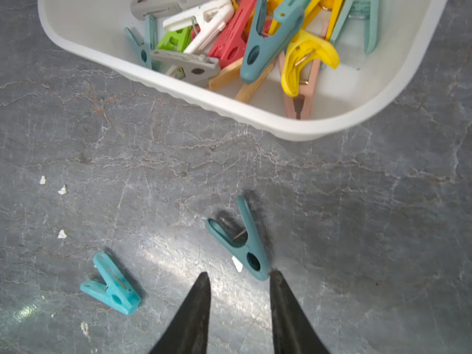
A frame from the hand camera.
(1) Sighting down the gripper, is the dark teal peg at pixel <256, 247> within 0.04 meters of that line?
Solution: yep
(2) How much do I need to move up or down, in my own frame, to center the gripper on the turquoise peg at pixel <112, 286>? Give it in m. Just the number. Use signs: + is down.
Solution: +0.068
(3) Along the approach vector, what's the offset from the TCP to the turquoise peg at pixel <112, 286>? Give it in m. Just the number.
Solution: 0.046
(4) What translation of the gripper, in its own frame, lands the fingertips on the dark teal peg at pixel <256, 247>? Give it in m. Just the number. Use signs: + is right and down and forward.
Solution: +0.014, +0.021, +0.043
